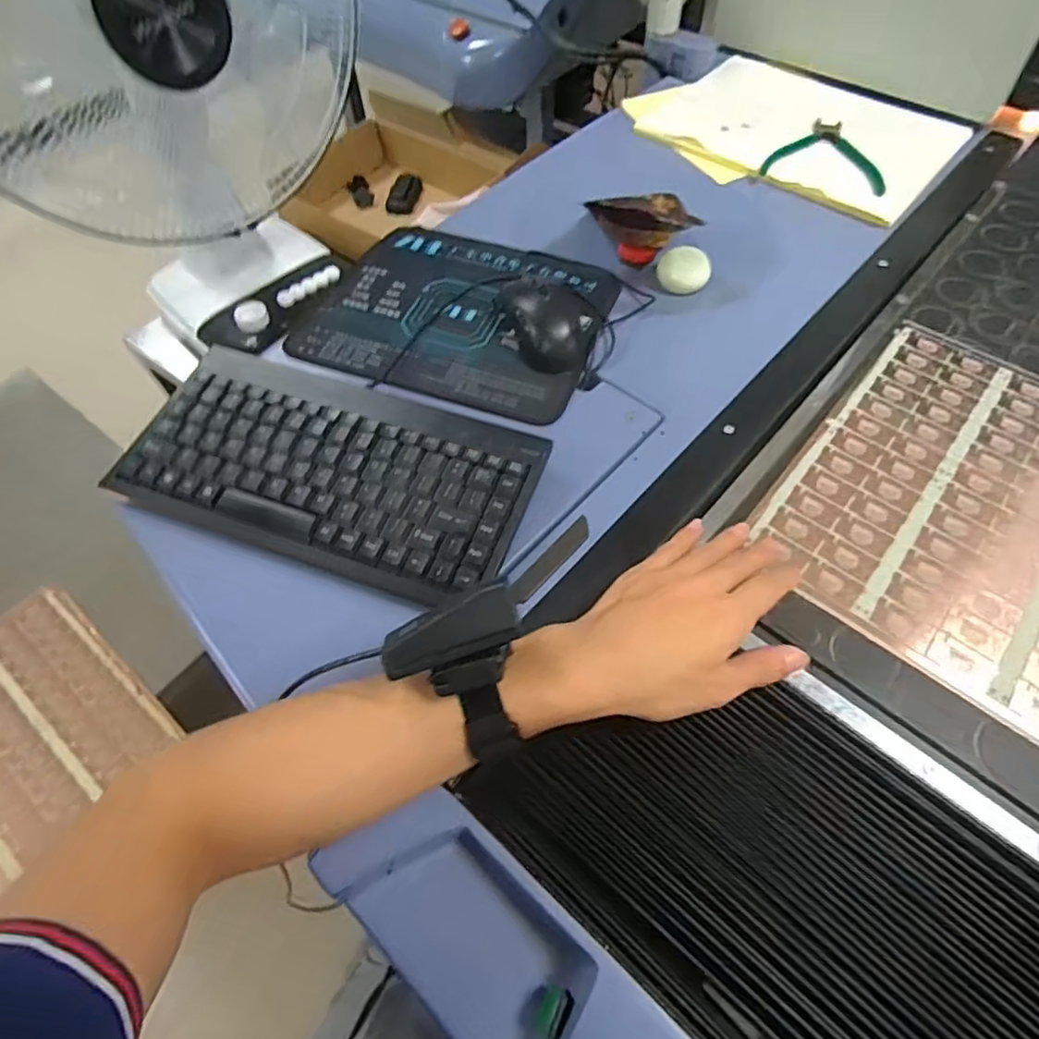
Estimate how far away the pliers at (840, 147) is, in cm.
67.7
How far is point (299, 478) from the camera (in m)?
0.434
